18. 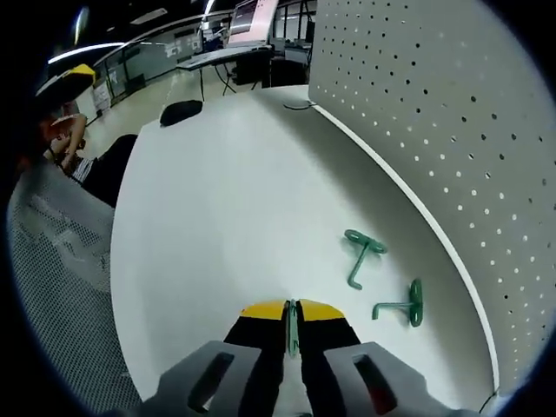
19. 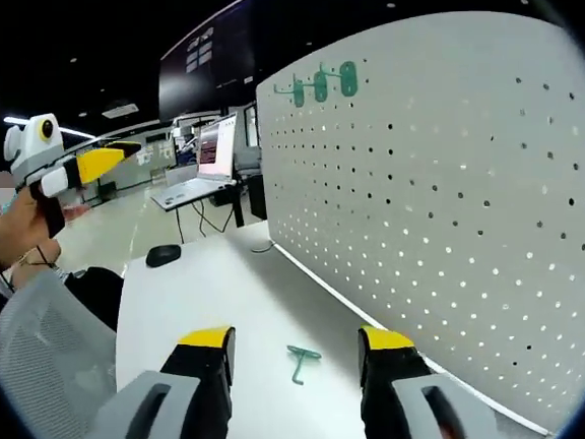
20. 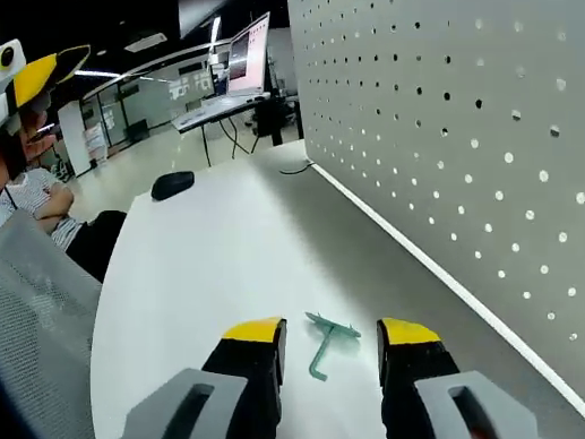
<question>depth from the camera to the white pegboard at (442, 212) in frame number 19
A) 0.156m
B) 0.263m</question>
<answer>A</answer>
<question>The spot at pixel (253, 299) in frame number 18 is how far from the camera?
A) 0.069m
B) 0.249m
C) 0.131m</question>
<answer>C</answer>
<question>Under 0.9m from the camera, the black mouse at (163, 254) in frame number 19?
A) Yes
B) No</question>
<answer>A</answer>
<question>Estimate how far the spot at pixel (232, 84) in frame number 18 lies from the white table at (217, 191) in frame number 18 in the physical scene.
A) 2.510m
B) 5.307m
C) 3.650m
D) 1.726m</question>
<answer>C</answer>
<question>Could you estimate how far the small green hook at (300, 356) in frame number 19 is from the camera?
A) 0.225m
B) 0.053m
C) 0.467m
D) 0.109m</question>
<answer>A</answer>
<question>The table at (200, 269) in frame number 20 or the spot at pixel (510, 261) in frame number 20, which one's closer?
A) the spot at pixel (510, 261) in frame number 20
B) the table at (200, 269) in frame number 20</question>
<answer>A</answer>
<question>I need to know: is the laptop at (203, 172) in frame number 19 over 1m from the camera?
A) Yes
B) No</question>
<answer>B</answer>
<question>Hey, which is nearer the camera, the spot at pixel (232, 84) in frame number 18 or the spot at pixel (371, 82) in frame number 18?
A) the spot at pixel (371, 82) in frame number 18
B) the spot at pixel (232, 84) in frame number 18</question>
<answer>A</answer>
